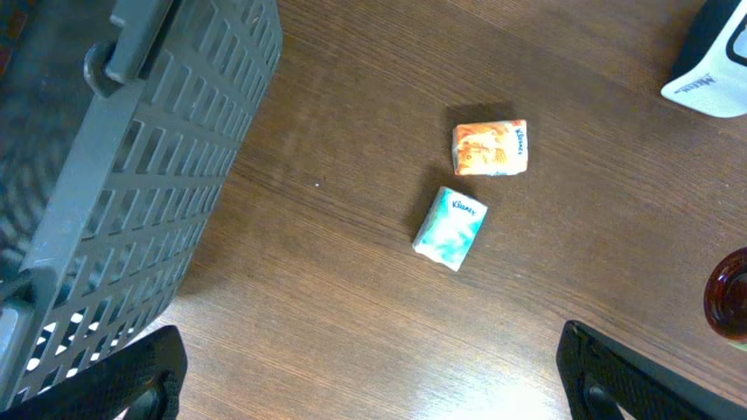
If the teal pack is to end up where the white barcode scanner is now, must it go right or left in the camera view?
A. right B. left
A
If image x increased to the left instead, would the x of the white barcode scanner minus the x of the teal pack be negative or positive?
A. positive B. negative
B
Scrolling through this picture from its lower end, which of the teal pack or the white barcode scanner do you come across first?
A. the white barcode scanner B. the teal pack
B
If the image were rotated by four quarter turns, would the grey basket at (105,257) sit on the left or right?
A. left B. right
A
